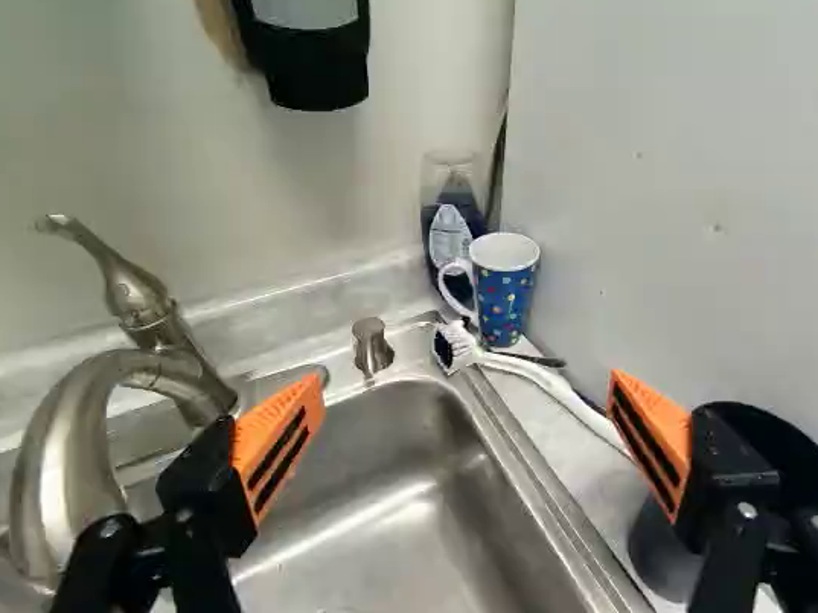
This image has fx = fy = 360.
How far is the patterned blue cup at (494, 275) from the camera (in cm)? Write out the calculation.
Real size ≈ 10.6 cm
Edge pixels: (469, 249), (526, 309)
Apparent size = sqrt((526 - 469)^2 + (309 - 249)^2) = 83 px
Distance = focal length * real size / apparent size = 360 * 10.6 / 83 = 46.0 cm
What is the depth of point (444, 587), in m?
0.458
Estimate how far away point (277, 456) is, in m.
0.140
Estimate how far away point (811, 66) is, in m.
0.185
